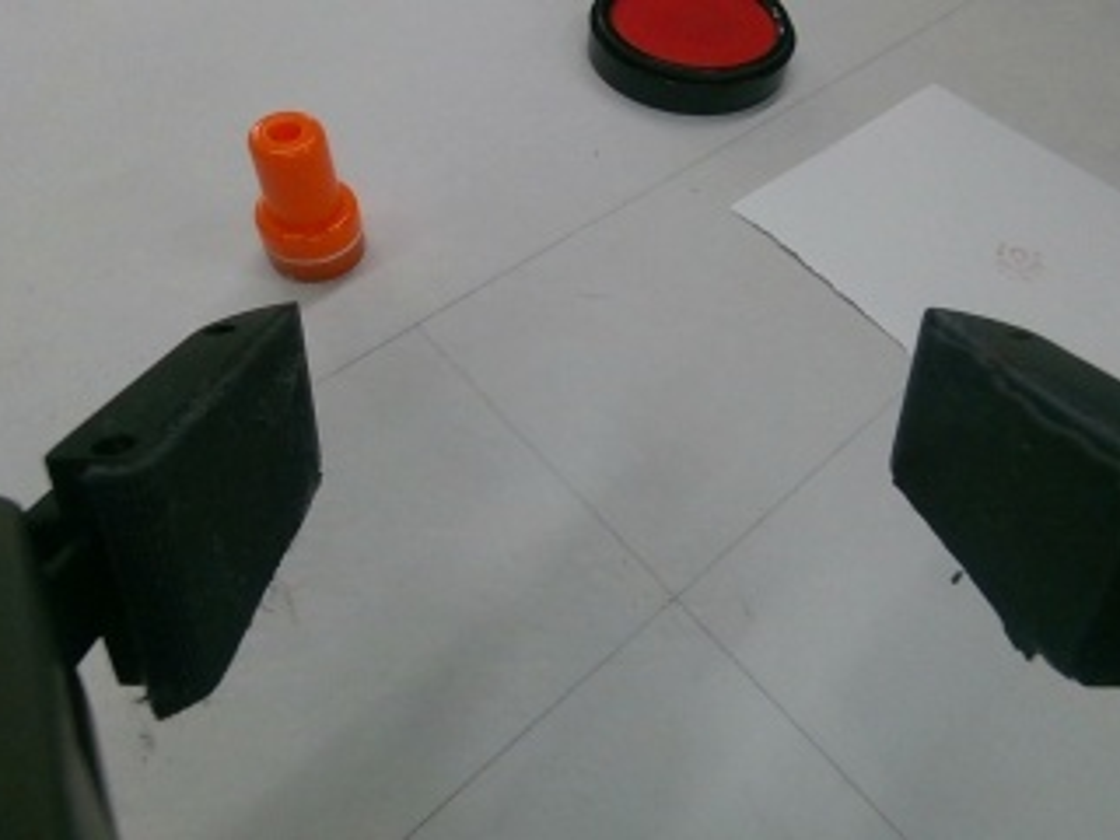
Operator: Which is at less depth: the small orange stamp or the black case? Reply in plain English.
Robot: Closer: the small orange stamp
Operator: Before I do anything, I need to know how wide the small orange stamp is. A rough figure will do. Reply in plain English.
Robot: About 0.02 m across.
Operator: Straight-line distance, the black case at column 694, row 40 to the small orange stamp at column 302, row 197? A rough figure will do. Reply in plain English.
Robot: Just about 0.14 m.
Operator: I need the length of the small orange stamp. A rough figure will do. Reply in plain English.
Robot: It's about 0.04 m long.
